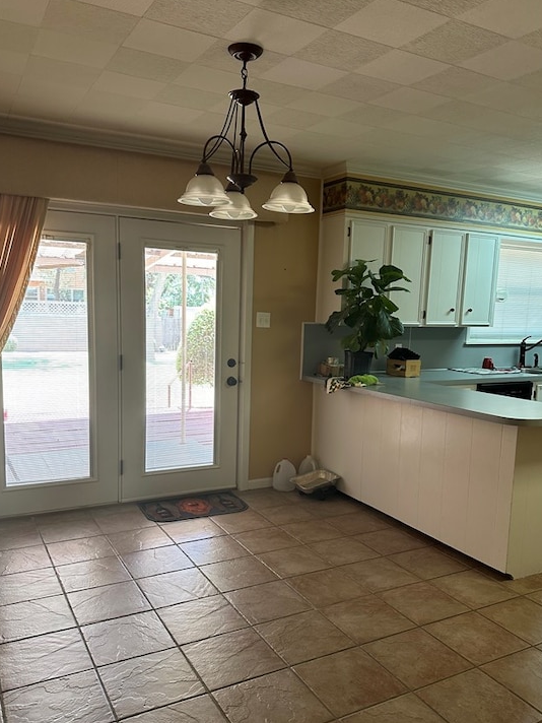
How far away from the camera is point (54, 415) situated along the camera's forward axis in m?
4.06

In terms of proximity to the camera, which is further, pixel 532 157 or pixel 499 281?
pixel 499 281

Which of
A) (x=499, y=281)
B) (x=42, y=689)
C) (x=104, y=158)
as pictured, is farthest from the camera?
(x=499, y=281)

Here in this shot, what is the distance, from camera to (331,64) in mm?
2681

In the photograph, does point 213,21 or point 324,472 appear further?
point 324,472

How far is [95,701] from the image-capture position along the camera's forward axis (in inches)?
87.4

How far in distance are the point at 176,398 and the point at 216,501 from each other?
82cm

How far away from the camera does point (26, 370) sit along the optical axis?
3.93 m

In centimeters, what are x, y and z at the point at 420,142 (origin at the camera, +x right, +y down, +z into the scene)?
(95, -139, 388)

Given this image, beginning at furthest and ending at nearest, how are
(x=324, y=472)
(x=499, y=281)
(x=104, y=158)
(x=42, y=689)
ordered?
(x=499, y=281) → (x=324, y=472) → (x=104, y=158) → (x=42, y=689)

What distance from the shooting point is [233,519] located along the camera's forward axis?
163 inches

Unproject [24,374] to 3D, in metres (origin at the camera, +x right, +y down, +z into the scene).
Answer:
(-1.58, 0.08, 3.93)

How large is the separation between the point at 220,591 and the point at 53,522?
4.92 feet

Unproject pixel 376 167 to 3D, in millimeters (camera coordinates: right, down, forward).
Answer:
(784, -1444, 4544)

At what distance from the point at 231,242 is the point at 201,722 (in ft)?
10.6

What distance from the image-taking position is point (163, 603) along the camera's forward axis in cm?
296

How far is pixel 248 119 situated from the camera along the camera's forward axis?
11.6 feet

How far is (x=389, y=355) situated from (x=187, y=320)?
68.1 inches

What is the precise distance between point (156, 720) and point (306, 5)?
2.58 metres

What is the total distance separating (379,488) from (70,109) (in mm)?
3071

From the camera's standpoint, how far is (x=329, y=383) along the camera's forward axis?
4.45m

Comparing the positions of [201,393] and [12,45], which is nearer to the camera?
[12,45]

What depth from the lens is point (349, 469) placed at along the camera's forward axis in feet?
14.9
